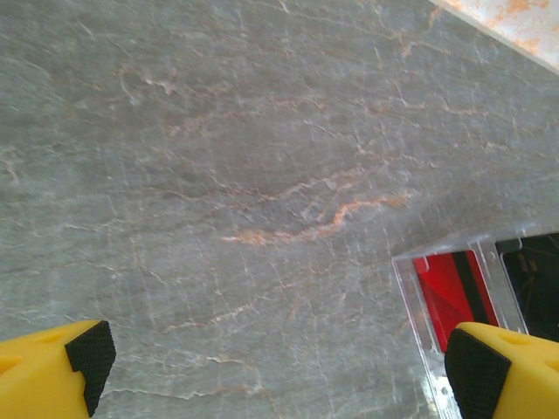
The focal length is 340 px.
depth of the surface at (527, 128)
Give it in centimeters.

41.0 centimeters

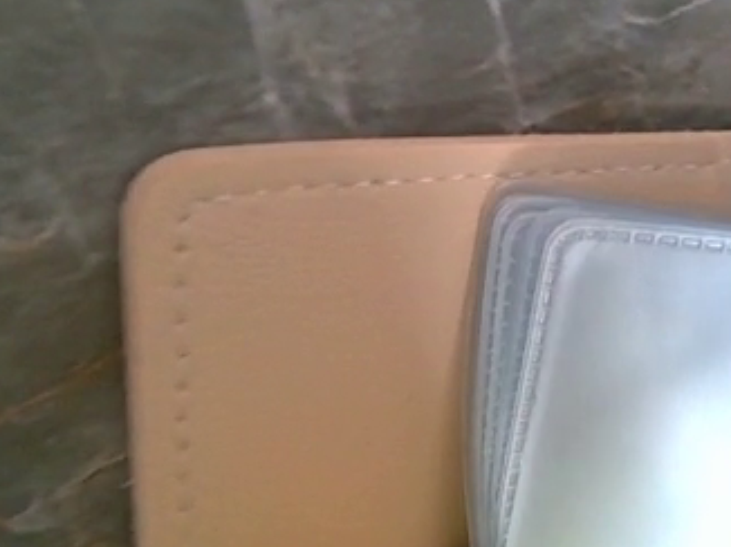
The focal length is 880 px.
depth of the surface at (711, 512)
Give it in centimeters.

9.3 centimeters

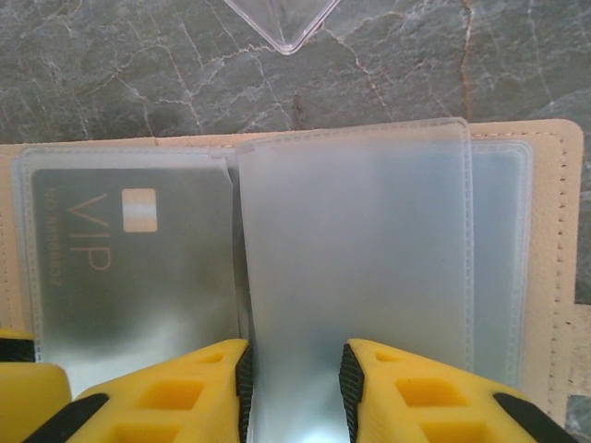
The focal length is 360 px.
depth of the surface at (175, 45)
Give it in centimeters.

9.8 centimeters

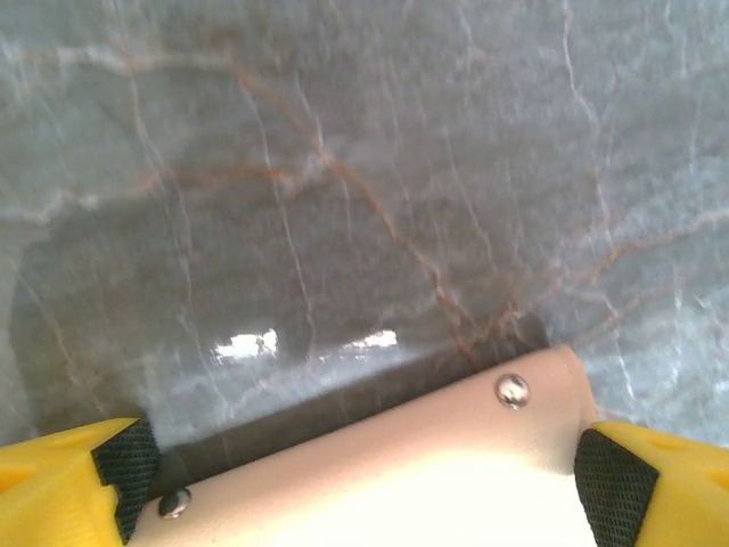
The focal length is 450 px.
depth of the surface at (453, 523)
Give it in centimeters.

9.7 centimeters

